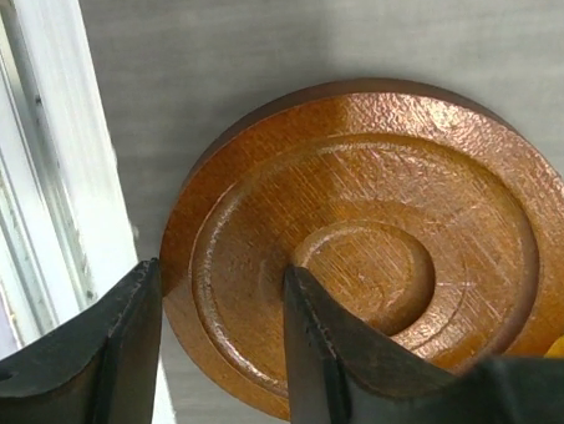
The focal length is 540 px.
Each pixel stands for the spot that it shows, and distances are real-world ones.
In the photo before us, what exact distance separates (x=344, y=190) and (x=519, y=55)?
0.162ft

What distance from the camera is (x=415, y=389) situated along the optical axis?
7.2 centimetres

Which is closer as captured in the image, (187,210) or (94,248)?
(187,210)

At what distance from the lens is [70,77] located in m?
0.132

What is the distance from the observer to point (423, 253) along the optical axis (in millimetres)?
144

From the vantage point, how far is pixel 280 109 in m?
0.126

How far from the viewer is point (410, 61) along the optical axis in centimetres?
12.8

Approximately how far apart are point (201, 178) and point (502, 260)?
80 mm

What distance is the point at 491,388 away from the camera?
36 millimetres

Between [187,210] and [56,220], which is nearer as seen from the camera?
[187,210]

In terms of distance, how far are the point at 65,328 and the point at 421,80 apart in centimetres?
9.5

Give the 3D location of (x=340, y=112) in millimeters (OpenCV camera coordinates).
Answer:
(13, -23, 125)

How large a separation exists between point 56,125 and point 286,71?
0.065 metres

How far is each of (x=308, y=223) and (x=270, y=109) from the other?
0.101 ft

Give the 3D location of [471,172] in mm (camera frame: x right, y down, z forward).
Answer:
(45, -9, 133)

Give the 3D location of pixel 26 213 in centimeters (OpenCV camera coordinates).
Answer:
(-8.3, 0.1, 16.7)

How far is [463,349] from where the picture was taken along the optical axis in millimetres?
156

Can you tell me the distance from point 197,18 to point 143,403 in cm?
8.6

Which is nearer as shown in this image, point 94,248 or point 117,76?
point 117,76

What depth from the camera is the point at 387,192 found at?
13.5cm

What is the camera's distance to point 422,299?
0.151 metres
